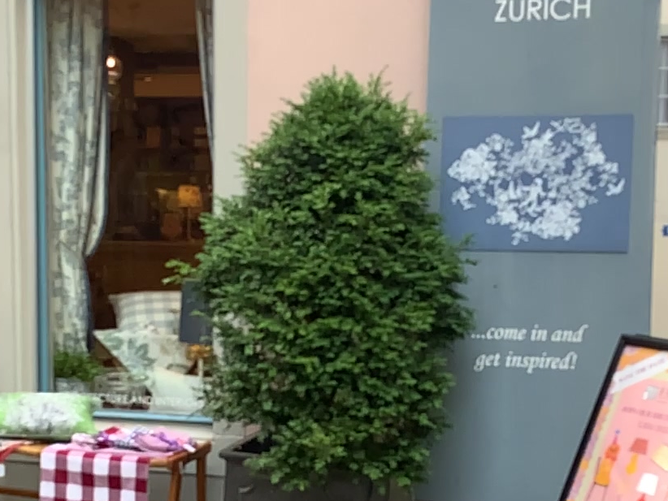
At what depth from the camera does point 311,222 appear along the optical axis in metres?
4.23

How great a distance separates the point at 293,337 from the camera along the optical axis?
13.4ft

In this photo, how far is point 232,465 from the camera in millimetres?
4328

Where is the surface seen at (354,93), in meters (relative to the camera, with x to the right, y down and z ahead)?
(0.07, -0.52, 4.34)

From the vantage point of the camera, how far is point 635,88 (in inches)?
183

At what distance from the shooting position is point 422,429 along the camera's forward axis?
4258 millimetres

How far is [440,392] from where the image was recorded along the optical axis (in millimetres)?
4275

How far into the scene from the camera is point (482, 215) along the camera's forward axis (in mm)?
4809

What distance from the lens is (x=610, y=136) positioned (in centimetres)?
468

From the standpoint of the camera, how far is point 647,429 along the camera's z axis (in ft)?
12.7
